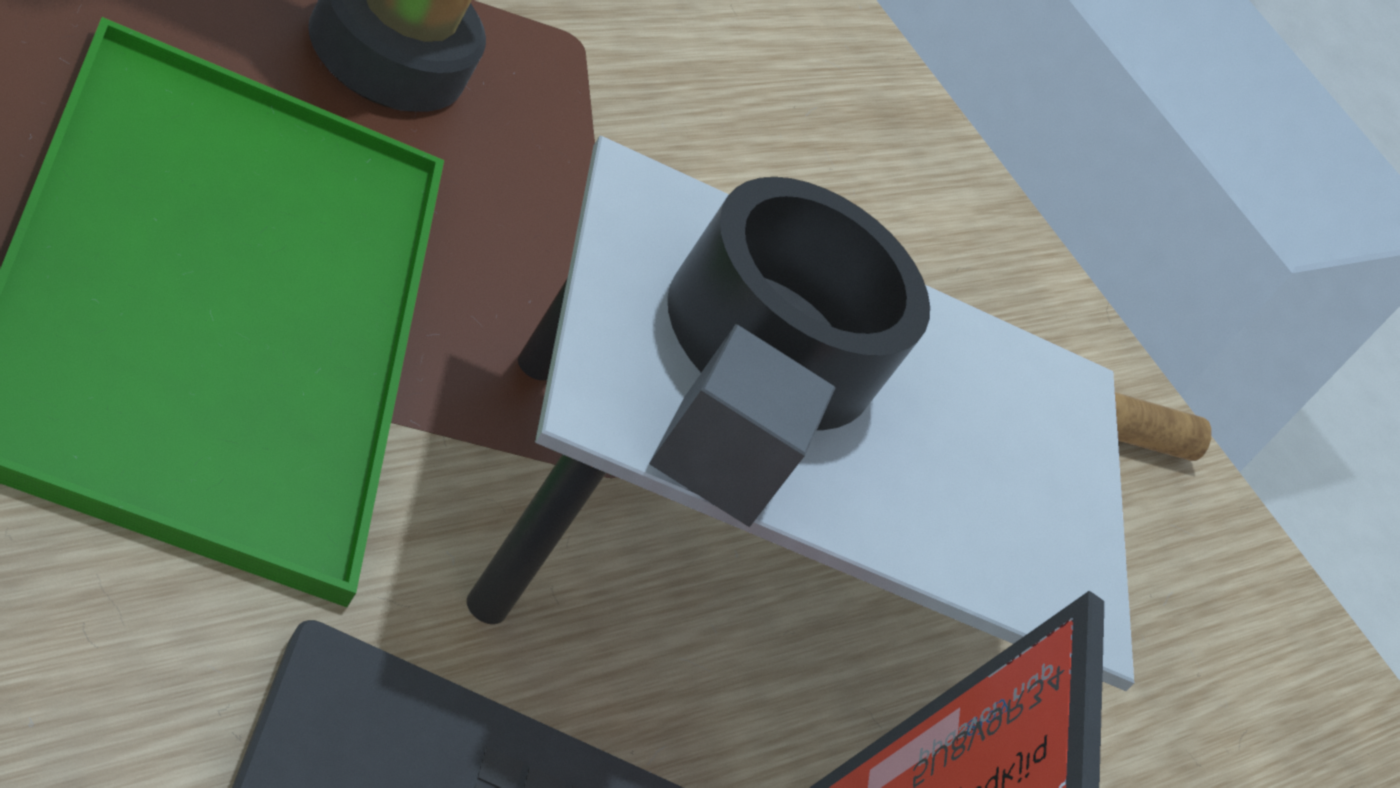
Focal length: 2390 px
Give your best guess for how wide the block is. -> about 5.0 centimetres
